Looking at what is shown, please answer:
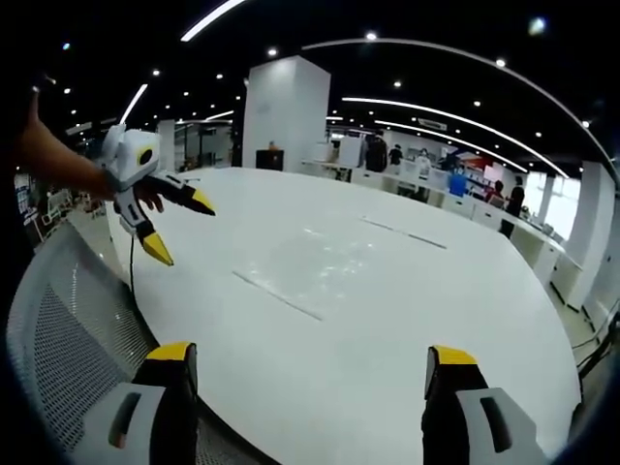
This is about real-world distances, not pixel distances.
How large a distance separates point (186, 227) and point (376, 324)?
47.0 centimetres

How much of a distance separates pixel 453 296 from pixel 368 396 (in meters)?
0.26

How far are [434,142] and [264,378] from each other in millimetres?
5691

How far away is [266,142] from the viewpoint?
2.25 metres

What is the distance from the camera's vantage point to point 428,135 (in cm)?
400.2

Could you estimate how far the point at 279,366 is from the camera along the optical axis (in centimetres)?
18.2

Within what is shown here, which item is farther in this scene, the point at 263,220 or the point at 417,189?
the point at 417,189

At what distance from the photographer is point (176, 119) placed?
3.60 m

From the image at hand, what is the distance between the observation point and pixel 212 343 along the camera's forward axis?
0.628 ft

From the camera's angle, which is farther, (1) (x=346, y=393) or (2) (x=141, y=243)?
(2) (x=141, y=243)

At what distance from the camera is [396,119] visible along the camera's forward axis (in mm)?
4081

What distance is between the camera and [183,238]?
0.40m

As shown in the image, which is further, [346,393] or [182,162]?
[182,162]

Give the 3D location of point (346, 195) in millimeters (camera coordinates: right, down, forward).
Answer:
(165, -233, 900)

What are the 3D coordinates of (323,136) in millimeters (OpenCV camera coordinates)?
(188, -1580, 2630)

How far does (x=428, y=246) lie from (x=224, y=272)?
493 mm

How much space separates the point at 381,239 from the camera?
0.49 m

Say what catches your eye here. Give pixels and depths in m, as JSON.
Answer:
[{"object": "table", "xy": [465, 320], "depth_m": 0.247}, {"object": "white pillar", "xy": [286, 111], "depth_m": 2.058}]
